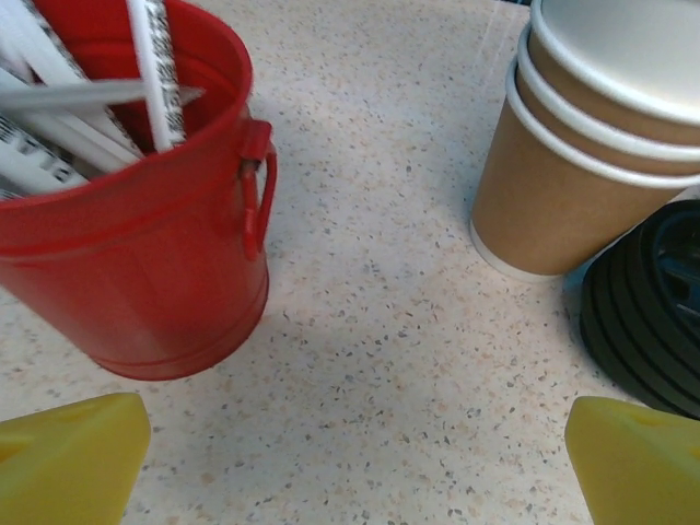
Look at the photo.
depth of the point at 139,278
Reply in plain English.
From the viewpoint of this photo, the point at 139,278 is 12.1 cm away.
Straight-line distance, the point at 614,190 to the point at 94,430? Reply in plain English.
The Euclidean distance from the point at 614,190 to the point at 94,430 measures 16.8 cm.
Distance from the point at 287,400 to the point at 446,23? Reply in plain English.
Between the point at 446,23 and the point at 287,400, the distance is 33.6 cm.
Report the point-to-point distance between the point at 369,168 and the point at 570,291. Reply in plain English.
From the point at 369,168 to the point at 570,291 it is 13.2 cm.
